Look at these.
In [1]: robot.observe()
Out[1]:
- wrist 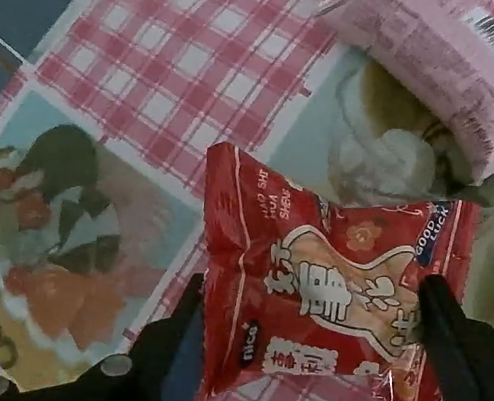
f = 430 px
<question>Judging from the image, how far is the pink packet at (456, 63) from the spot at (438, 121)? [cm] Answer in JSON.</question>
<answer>{"result_cm": 4}</answer>
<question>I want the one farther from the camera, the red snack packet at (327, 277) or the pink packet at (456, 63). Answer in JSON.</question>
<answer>{"result": "pink packet"}</answer>
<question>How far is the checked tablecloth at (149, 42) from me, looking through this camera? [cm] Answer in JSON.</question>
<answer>{"result_cm": 19}</answer>
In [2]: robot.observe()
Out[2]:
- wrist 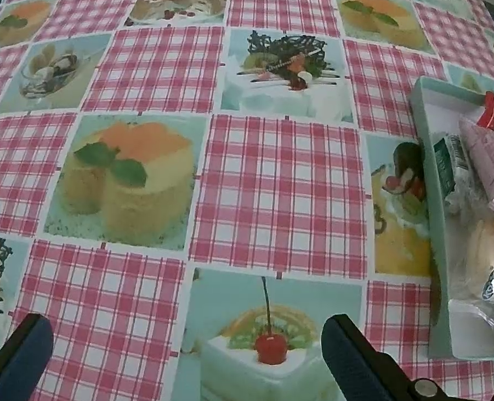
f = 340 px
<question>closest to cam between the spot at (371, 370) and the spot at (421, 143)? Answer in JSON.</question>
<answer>{"result": "spot at (371, 370)"}</answer>
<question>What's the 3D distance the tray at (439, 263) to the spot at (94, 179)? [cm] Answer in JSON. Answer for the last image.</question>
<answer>{"result_cm": 26}</answer>
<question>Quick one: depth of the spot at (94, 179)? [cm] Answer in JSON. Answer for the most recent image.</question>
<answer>{"result_cm": 24}</answer>
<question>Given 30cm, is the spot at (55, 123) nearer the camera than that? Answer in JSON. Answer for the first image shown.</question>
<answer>{"result": true}</answer>
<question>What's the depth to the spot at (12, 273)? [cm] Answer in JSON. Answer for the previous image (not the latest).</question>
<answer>{"result_cm": 18}</answer>
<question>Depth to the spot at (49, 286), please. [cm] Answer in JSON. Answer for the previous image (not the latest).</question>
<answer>{"result_cm": 17}</answer>
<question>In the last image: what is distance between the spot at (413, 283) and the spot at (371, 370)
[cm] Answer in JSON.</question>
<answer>{"result_cm": 16}</answer>
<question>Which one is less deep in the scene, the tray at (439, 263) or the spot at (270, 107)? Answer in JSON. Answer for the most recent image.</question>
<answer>{"result": "tray at (439, 263)"}</answer>
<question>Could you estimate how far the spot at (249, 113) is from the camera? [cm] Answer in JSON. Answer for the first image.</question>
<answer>{"result_cm": 18}</answer>
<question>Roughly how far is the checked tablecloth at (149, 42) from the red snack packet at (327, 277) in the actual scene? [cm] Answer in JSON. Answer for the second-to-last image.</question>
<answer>{"result_cm": 15}</answer>
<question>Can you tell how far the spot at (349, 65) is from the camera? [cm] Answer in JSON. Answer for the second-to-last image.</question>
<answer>{"result_cm": 18}</answer>
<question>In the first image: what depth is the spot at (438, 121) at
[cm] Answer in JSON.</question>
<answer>{"result_cm": 17}</answer>
